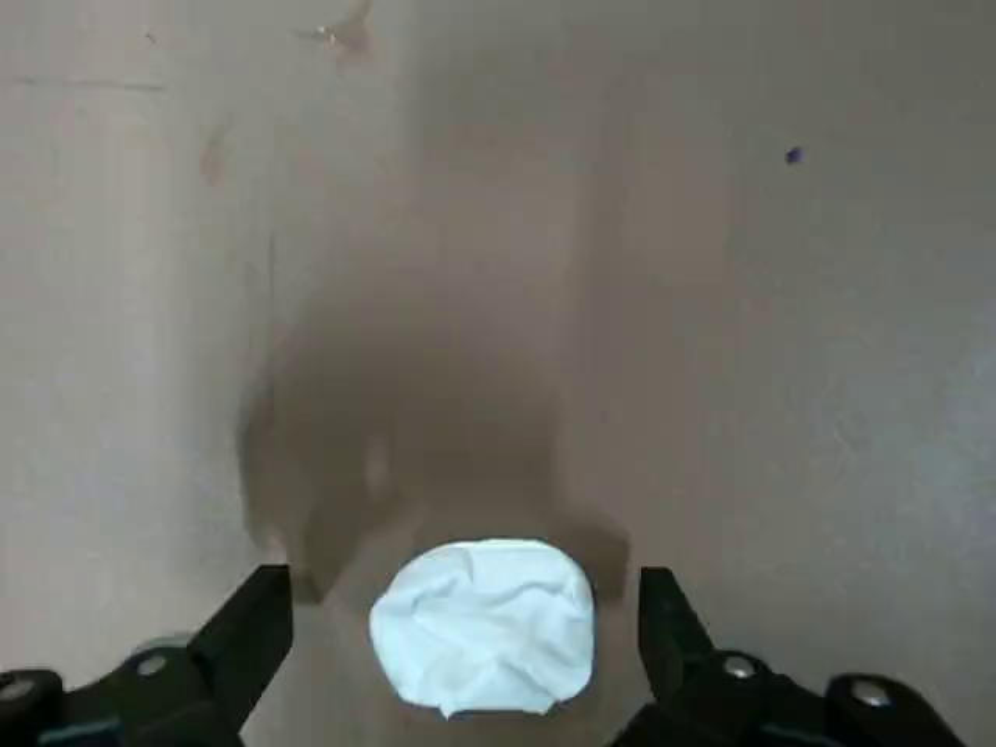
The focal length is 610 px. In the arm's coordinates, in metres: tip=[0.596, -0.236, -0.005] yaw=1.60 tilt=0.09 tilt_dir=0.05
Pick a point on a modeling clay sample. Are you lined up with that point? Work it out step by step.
Modeling clay sample: at (484, 621)
Where the gripper would land: (468, 577)
Gap right in the image ≈ 0.005 m
Gap up in the image ≈ 0.002 m
Image right, in the arm's axes = (cos(yaw), sin(yaw)) = (cos(1.60), sin(1.60)) = (-0.029, 1.000)
Image up, in the arm's axes = (-sin(yaw), cos(yaw)) = (-1.000, -0.029)
Move = gap right × image right + gap up × image up = 0.005 × (-0.029, 1.000) + 0.002 × (-1.000, -0.029) = (-0.002, 0.005) m
Goal = tip + move = (0.596, -0.236) + (-0.002, 0.005) = (0.594, -0.231) m
Distance to move = √((-0.002)² + 0.005²) = 0.005 m
Lined up (within 0.02 m)? 0.005 < 0.02, so yes
